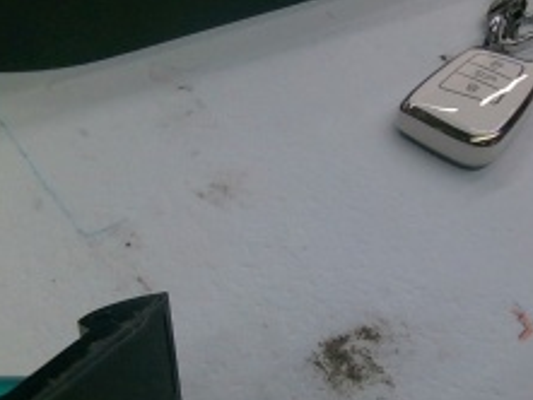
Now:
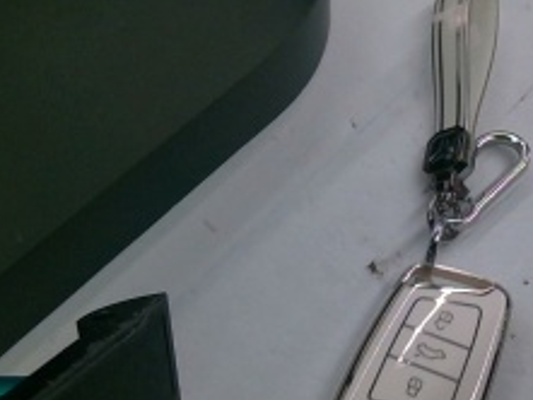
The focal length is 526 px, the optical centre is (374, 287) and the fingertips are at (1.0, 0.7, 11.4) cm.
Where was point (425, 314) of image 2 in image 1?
[483, 60]
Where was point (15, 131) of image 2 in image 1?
out of view
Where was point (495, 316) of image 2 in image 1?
out of view
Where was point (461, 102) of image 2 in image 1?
out of view
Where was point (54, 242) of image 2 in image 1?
out of view
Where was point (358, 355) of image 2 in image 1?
[432, 74]
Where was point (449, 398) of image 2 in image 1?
[497, 97]
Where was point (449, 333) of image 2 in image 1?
[500, 71]
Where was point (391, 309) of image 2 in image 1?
[458, 60]
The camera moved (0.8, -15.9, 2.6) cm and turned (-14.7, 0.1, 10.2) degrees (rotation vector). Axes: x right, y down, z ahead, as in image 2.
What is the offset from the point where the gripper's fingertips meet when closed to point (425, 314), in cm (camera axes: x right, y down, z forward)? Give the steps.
Same point in image 1: (483, 60)
Lens distortion: small
With the camera's turn undone = (483, 60) rotated by (14.7, -0.1, -10.2) degrees = (438, -144)
Disparity in y = -144 - 314 = -458 px
Pixels from centre = -144 - 287 = -431 px
Depth = (focal length * move down - pixels from centre * move ahead) / disparity = (526 * (-15.9) - (-431) * 2.6) / (-458) = (-8363.4 - (-1120.6)) / (-458) = -7242.8 / (-458) = 15.8 cm
Right of the camera = (x - centre x) * depth / focal length = (425 - 374) * 15.8 / 526 = 1.5 cm
Down from the camera = (y - centre y) * depth / focal length = (314 - 287) * 15.8 / 526 = 0.8 cm
From the fingertips = (right, down, depth) - fingertips = (1.5, 0.8, 15.8) - (1.0, 0.7, 11.4) = (0.5, 0.1, 4.4) cm
Between the fingers? no
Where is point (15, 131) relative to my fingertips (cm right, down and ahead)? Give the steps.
Same point in image 1: out of view, so can't triangulate
Estimated depth ~ 18.1 cm
Right of the camera ~ -12.5 cm
Down from the camera ~ -5.4 cm
From the fingertips = (right, down, depth) - fingertips = (-12.5, -5.4, 18.1) - (1.0, 0.7, 11.4) = (-13.5, -6.1, 6.7) cm
Between the fingers? no
